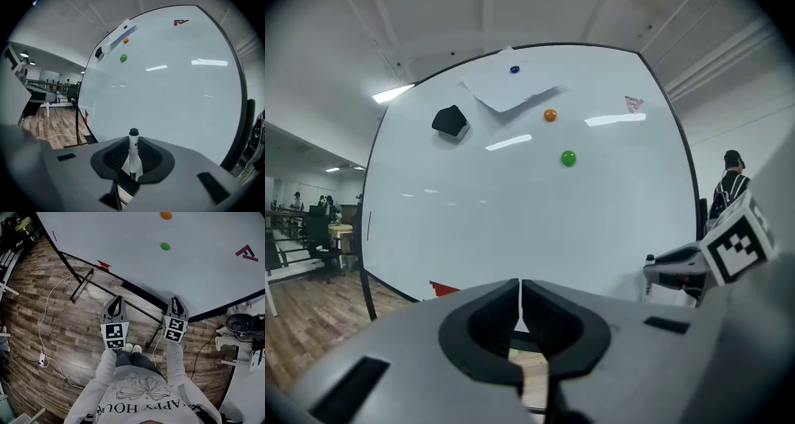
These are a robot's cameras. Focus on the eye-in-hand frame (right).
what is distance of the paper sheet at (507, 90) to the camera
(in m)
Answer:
0.309 m or so.
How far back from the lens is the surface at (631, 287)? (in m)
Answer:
It's about 0.244 m away.
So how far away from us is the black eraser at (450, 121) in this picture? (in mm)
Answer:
Maybe 291 mm.
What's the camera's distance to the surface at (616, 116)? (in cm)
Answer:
I'd say 27.2 cm.
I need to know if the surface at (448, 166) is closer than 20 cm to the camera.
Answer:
No
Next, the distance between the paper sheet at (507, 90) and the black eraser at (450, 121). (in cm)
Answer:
Straight line: 18.0 cm.
